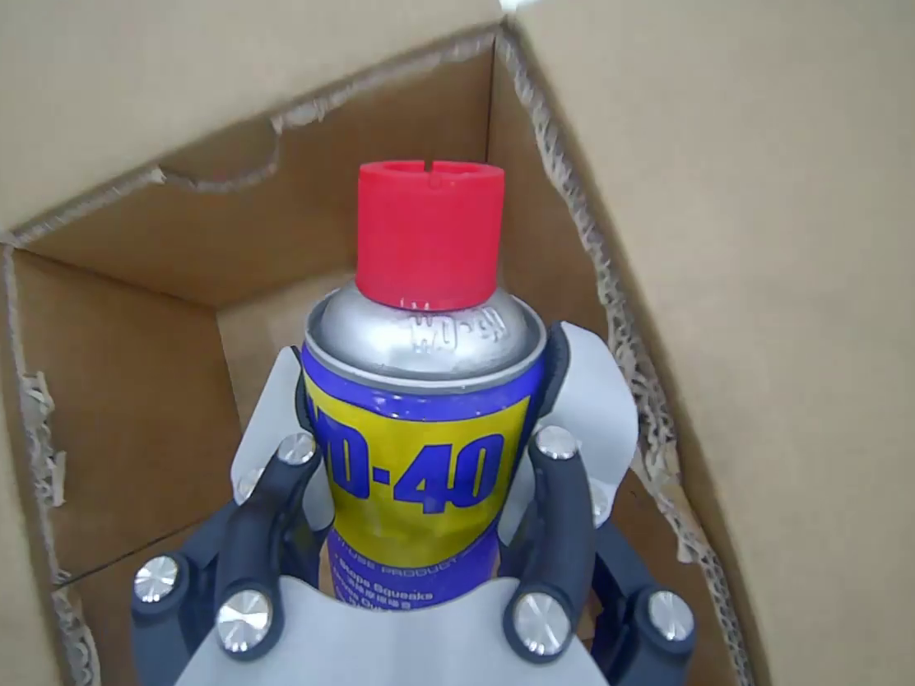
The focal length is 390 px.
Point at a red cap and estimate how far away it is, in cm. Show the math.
Position in the image: (427, 232)
Endpoints: (356, 232), (499, 238)
Span in pixels = √((499 − 356)² + (238 − 232)²) = 143 px
Real span ≈ 3.1 cm
Distance = focal length × real span ÷ span in pixels = 390 × 3.1 ÷ 143 = 8.5 cm
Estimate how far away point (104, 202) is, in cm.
15.8
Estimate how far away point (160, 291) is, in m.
0.251
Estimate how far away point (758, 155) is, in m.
0.103
